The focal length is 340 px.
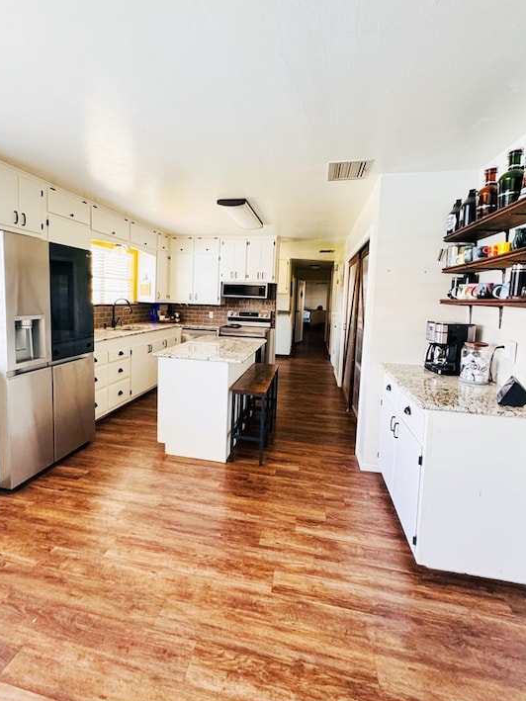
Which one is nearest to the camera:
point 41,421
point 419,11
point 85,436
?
point 419,11

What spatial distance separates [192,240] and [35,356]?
3778mm

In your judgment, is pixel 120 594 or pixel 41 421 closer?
pixel 120 594

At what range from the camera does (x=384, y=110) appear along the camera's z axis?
1.80 metres

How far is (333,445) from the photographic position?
353 cm

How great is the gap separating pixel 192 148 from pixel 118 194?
4.97 ft

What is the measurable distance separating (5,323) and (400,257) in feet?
9.67

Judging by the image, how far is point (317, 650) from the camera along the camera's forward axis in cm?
151

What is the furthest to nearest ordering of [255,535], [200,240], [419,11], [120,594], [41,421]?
[200,240]
[41,421]
[255,535]
[120,594]
[419,11]

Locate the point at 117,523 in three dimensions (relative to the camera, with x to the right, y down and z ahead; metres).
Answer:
(-0.92, 1.06, 2.18)

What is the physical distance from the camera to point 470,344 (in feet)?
7.74

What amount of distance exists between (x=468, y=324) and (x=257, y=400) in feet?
8.14

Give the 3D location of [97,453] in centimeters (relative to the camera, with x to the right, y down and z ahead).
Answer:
(-149, 91, 308)

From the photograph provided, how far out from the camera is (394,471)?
7.77 ft

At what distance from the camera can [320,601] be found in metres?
1.74

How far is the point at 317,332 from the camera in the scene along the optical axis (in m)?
14.4

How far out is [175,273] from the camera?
19.1 ft

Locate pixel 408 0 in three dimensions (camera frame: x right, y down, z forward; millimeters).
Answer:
(491, -1186, 1106)

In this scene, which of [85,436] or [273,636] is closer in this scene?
[273,636]

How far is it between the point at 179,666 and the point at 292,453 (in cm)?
200

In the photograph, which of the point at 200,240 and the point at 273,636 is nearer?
the point at 273,636

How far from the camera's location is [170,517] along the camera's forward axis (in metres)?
2.27

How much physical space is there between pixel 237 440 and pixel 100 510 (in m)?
1.48
